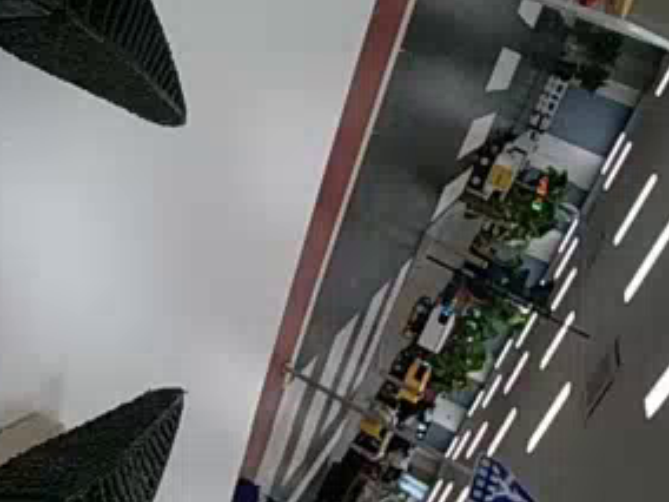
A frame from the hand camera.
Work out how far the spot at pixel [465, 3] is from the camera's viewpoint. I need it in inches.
About 146.4 in.

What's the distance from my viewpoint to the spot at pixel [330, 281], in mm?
About 3791 mm.

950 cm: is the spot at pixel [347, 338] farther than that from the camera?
No.

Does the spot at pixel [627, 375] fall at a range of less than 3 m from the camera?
No.

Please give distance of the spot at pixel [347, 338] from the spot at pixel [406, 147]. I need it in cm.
About 196.1 cm.

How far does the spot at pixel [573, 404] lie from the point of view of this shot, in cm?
About 535.8 cm.

